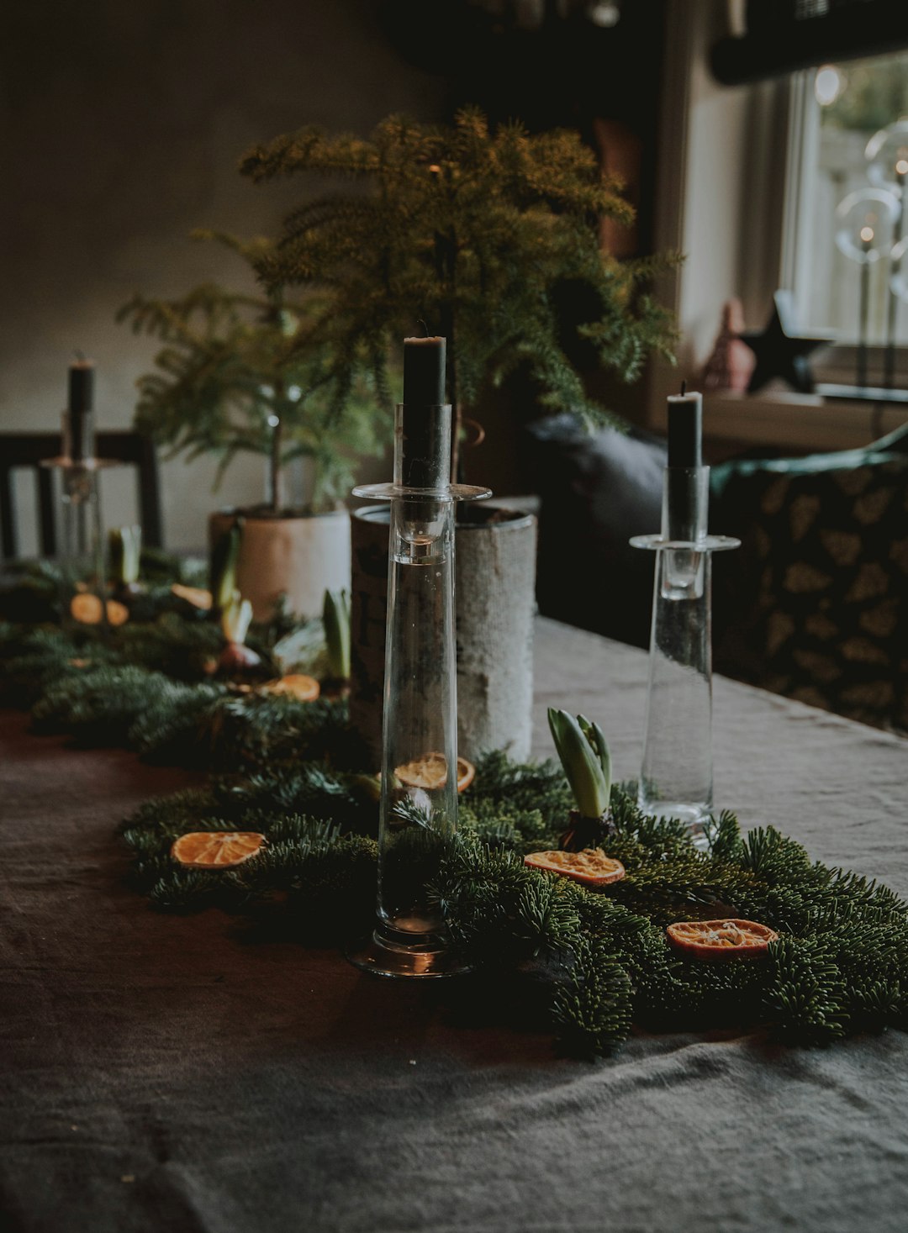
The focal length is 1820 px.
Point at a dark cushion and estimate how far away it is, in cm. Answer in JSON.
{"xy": [596, 524], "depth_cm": 238.0}
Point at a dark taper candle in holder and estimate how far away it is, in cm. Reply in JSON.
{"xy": [685, 469], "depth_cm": 107.7}
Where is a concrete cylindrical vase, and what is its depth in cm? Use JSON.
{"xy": [477, 626], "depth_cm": 118.9}
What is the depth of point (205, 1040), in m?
0.888
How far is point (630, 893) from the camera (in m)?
0.992
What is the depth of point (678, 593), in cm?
109.3
